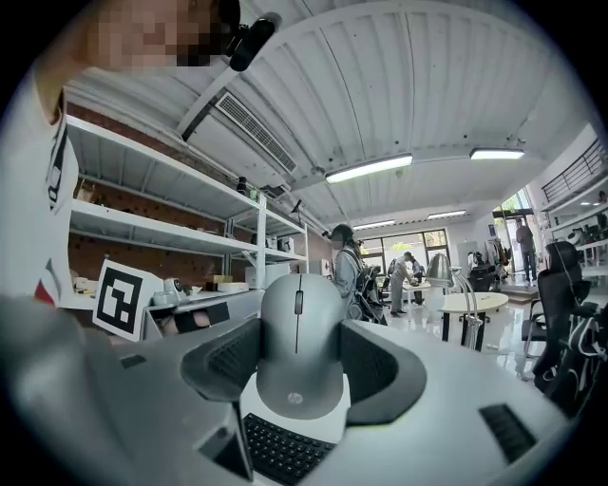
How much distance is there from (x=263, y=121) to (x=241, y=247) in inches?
58.26

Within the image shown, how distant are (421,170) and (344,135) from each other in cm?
165.8

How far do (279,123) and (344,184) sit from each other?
163.7 centimetres

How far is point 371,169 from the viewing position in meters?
1.67

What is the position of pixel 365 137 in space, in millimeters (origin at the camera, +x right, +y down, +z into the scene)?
(841, -1453, 1541)

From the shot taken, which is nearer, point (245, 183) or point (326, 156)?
point (245, 183)

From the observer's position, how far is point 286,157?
1665 mm

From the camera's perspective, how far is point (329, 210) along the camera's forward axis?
143.07 inches

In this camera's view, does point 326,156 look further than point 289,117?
Yes

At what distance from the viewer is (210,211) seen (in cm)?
135.7

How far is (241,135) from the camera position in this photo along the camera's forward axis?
1.29 metres

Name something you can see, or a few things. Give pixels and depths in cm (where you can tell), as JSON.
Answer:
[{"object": "keyboard", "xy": [276, 447]}, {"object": "person", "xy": [347, 266], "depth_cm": 103.4}, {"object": "mouse", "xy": [295, 332]}]

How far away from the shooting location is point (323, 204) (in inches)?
132.24

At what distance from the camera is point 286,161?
5.615 ft

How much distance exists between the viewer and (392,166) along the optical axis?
1571 millimetres

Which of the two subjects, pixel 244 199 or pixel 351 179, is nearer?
pixel 244 199

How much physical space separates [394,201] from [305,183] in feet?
7.73

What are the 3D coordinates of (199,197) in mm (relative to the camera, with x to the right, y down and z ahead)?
(-908, -435, 1089)
